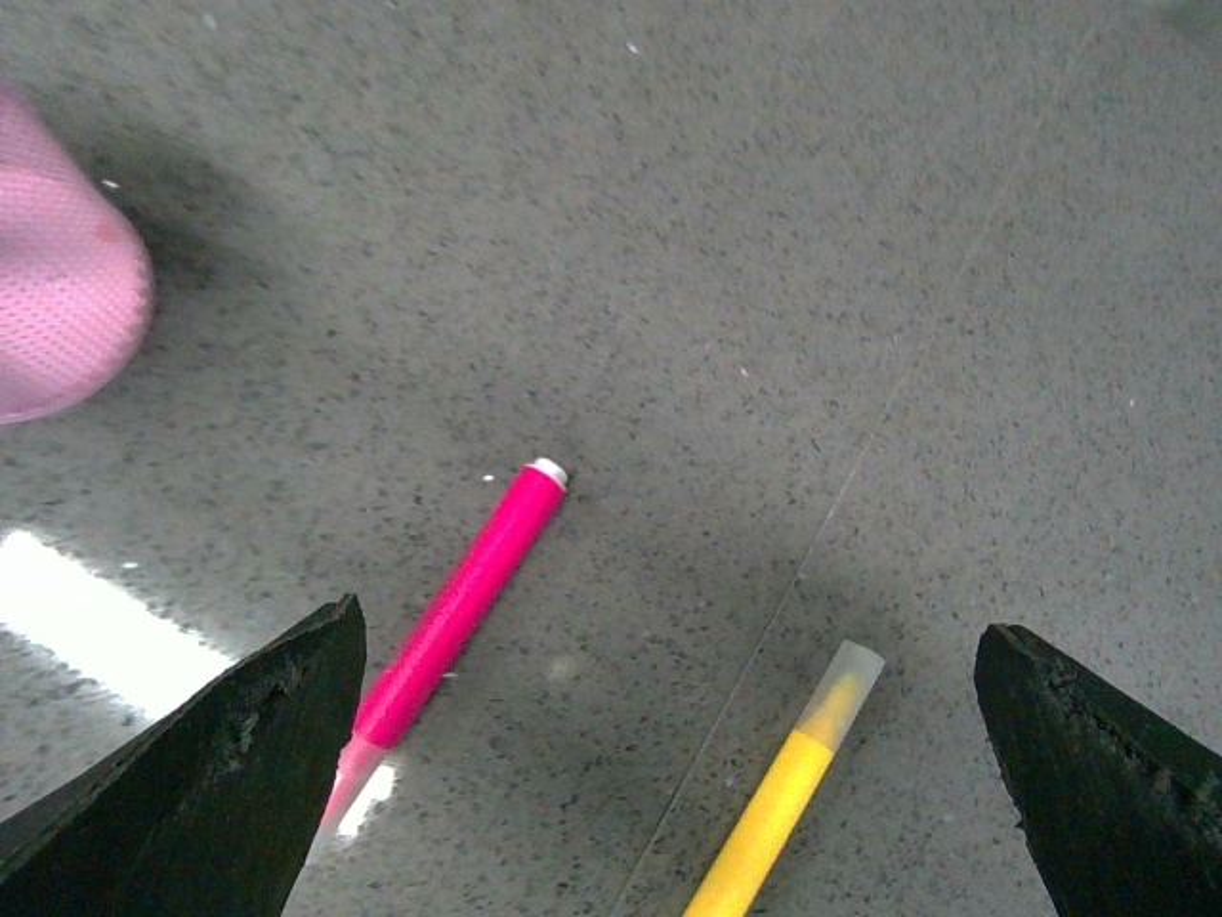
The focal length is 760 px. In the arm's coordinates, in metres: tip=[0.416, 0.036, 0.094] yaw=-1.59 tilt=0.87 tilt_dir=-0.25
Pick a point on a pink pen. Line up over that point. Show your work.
Pink pen: pixel (401, 692)
Going straight down, the gripper lands at: (510, 677)
Error right in the image: about -0.032 m
Error up in the image: about -0.005 m
Image right, in the arm's axes = (cos(yaw), sin(yaw)) = (cos(-1.59), sin(-1.59)) = (-0.019, -1.000)
Image up, in the arm's axes = (-sin(yaw), cos(yaw)) = (1.000, -0.019)
Move = error right * image right + error up * image up = -0.032 * (-0.019, -1.000) + (-0.005) * (1.000, -0.019) = (-0.004, 0.032) m
Target = tip + move = (0.416, 0.036) + (-0.004, 0.032) = (0.412, 0.068) m
Distance to move = sqrt((-0.004)^2 + 0.032^2) = 0.032 m
Lined up already (within 0.02 m)? 0.032 >= 0.02, so no
